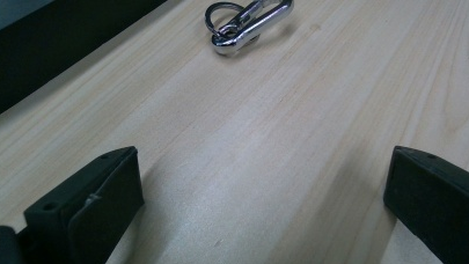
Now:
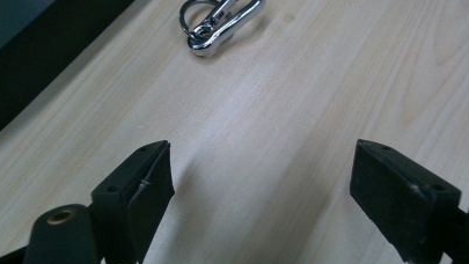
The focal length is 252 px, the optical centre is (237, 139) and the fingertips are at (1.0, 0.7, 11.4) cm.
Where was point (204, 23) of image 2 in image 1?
[230, 23]
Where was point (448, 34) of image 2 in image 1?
out of view
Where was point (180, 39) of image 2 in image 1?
[203, 40]
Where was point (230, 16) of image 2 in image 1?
[256, 22]
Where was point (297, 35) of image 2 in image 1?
[323, 42]
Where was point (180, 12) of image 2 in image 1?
[205, 14]
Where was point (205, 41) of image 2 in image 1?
[229, 39]
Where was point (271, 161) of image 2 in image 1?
[300, 163]
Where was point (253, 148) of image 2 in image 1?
[279, 149]
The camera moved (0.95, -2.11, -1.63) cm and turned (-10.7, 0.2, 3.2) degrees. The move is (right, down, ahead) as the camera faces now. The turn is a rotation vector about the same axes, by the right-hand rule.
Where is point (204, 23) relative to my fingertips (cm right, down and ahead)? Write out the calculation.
In image 1: (230, 23)
Lens distortion: small
Without the rotation = (230, 23) rotated by (10.7, -0.2, -3.2) degrees = (220, -40)
Shift in y = -40 − 23 = -63 px
Pixels from centre = -40 − 139 = -179 px
Depth = (focal length × move down − pixels from centre × move ahead) ÷ shift = (252 × (-2.11) − (-179) × (-1.63)) ÷ (-63) = (-531.72 − 291.77) ÷ (-63) = -823.49 ÷ (-63) = 13.1 cm
Right of the camera = (x − centre x) × depth ÷ focal length = (204 − 237) × 13.1 ÷ 252 = -1.7 cm
Down from the camera = (y − centre y) × depth ÷ focal length = (23 − 139) × 13.1 ÷ 252 = -6.0 cm
From the fingertips = (right, down, depth) − fingertips = (-1.7, -6.0, 13.1) − (1.0, 0.7, 11.4) = (-2.7, -6.7, 1.7) cm
Between the fingers? no
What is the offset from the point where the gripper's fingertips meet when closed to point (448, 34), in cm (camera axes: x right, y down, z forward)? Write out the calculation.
In image 1: out of view, so can't triangulate
Depth ≈ 13.9 cm
Right of the camera ≈ 11.8 cm
Down from the camera ≈ -5.9 cm
From the fingertips = (right, down, depth) − fingertips = (11.8, -5.9, 13.9) − (1.0, 0.7, 11.4) = (10.8, -6.6, 2.5) cm
Between the fingers? no
